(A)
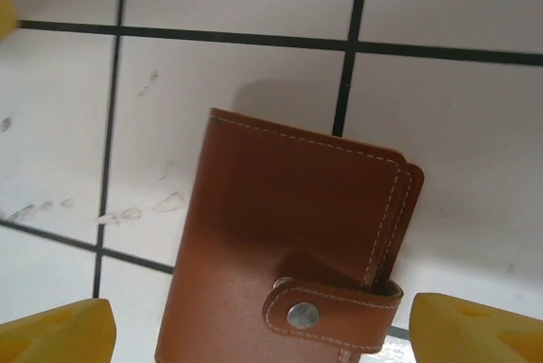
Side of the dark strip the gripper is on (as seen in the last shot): left
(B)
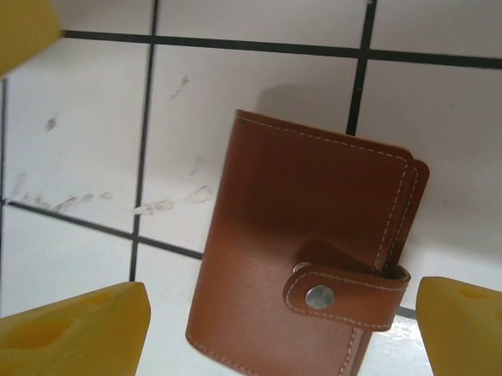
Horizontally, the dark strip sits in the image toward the right.
